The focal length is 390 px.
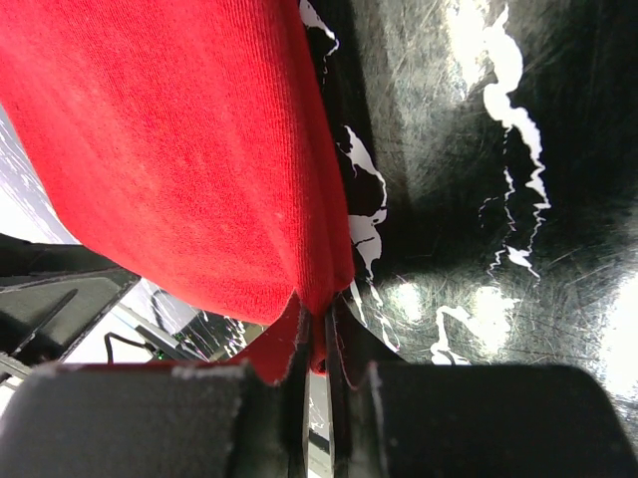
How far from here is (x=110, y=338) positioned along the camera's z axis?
61.9 centimetres

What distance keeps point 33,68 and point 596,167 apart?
0.608 feet

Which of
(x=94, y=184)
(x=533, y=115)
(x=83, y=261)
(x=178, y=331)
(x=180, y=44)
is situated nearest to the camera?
(x=533, y=115)

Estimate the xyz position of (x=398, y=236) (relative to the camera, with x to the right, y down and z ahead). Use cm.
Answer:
(2.1, -0.2, 11.1)

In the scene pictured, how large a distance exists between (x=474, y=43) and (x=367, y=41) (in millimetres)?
22

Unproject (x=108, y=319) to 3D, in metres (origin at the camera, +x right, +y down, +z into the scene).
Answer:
(-0.360, 0.127, 0.649)

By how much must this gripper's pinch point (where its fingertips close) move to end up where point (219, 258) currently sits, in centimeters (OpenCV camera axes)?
(-4.0, -1.3, 0.8)

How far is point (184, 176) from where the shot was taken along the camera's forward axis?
136 millimetres

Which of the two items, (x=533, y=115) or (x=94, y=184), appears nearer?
(x=533, y=115)

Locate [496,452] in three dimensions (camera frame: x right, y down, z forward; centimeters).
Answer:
(1.3, 1.6, 2.9)

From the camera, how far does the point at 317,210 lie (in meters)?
0.104

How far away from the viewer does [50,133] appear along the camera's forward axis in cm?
18.1

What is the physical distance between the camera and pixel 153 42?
0.106m

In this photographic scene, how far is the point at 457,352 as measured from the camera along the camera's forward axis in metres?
0.130

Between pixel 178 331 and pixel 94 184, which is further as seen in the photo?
pixel 178 331

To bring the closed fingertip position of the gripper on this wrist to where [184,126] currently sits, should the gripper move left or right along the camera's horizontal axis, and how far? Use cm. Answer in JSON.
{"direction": "left", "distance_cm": 4.1}

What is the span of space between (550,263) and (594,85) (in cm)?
4.0

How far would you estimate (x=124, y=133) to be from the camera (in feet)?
0.459

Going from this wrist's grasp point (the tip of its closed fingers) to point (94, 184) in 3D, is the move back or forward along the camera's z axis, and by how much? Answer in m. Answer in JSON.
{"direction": "forward", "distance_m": 0.034}

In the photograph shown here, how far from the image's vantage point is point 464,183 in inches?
3.41

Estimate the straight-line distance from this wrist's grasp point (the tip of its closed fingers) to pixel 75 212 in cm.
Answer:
15.5

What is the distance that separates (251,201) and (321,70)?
4.8 cm

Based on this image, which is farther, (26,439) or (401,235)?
(401,235)

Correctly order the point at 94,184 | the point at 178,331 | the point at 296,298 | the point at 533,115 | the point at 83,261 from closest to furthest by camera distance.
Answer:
the point at 533,115
the point at 296,298
the point at 94,184
the point at 83,261
the point at 178,331

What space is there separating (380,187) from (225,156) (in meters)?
0.049

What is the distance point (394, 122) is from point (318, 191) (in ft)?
0.088

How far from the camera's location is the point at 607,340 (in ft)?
0.295
